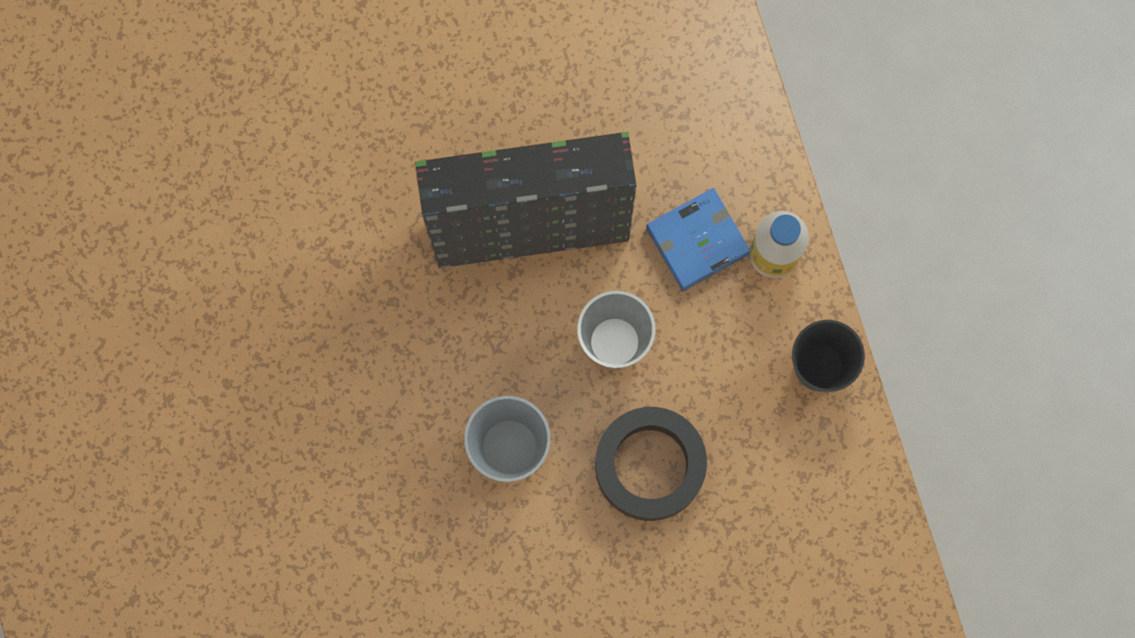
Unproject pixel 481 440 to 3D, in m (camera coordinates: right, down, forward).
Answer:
(-0.089, 0.127, 2.484)

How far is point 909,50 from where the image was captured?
3.29m

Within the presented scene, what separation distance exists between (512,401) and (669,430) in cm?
16.6

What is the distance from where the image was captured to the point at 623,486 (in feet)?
8.01

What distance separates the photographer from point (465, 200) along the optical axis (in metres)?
2.25

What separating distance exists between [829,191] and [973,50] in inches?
11.15

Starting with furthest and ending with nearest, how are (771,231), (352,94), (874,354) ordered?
1. (874,354)
2. (352,94)
3. (771,231)

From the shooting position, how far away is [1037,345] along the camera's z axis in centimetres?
322.9

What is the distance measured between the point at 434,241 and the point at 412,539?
32.6cm

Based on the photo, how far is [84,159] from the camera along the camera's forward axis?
2.54 m

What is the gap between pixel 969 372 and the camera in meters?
3.22

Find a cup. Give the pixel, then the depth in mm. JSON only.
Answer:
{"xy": [827, 355], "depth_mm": 2507}

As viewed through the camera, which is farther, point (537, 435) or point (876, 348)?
point (876, 348)

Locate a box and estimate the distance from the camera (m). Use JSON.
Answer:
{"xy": [528, 199], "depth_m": 2.245}

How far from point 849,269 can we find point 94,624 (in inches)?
48.46

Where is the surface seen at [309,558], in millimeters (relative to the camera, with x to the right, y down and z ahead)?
(-268, 250, 2479)

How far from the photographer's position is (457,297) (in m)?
2.52

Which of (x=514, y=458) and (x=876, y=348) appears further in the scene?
(x=876, y=348)

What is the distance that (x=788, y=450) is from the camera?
2.50m
